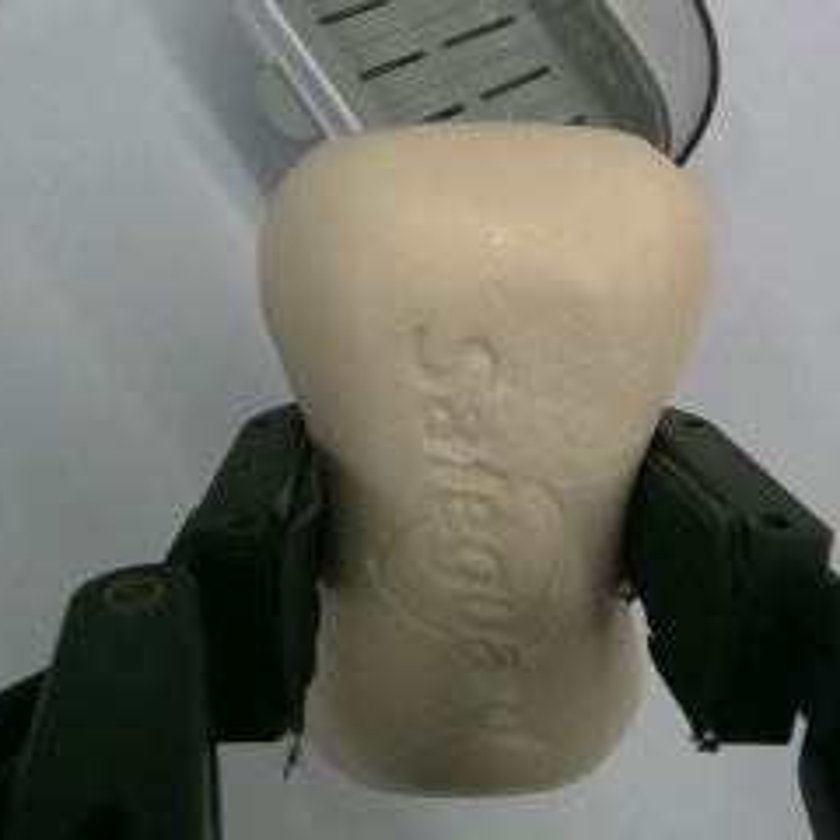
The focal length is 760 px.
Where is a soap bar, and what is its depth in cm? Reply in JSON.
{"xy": [484, 253], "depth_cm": 7.4}
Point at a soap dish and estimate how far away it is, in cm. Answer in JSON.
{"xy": [376, 61], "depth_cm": 18.5}
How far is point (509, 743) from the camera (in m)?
0.093
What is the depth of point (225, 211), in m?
0.209
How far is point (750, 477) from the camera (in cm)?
8.1
